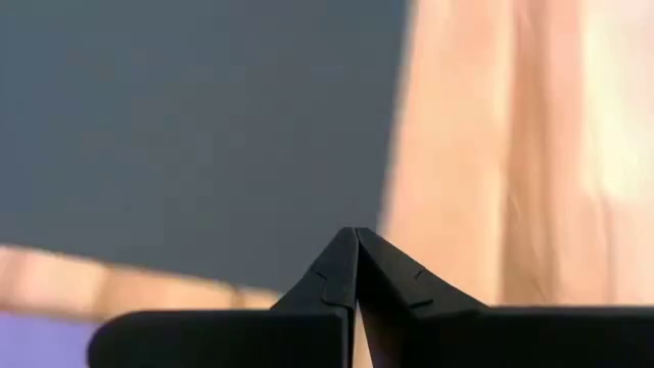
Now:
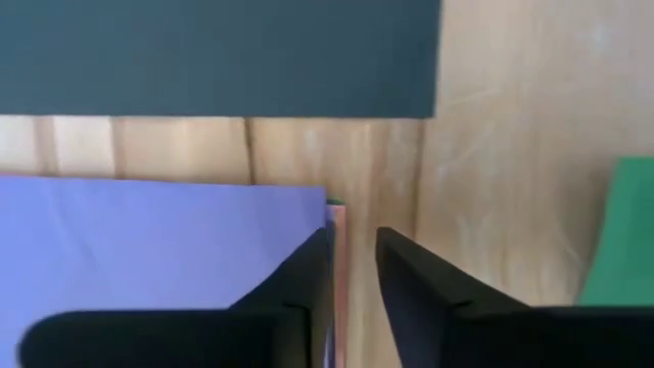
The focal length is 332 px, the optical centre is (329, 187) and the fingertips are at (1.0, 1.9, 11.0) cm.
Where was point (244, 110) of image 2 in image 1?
[232, 278]
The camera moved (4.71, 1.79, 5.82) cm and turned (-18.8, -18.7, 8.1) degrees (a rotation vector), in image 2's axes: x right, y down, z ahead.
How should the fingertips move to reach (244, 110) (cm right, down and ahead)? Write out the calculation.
In image 1: (232, 278)
Lens distortion: small
Corrected for the turn = (232, 278) rotated by (18.8, 18.7, -8.1) degrees = (350, 169)
Shift in x = 350 − 244 = 106 px
Pixels from centre = 350 − 329 = 21 px
Depth = (focal length × move right − pixels from centre × move ahead) ÷ shift = (332 × 4.71 − 21 × 5.82) ÷ 106 = (1563.72 − 122.22) ÷ 106 = 1441.5 ÷ 106 = 13.6 cm
Right of the camera = (x − centre x) × depth ÷ focal length = (244 − 329) × 13.6 ÷ 332 = -3.5 cm
Down from the camera = (y − centre y) × depth ÷ focal length = (110 − 187) × 13.6 ÷ 332 = -3.2 cm
Offset = (right, down, depth) − fingertips = (-3.5, -3.2, 13.6) − (1.0, 1.9, 11.0) = (-4.5, -5.1, 2.6) cm
Would the fingertips close on that exact spot? no
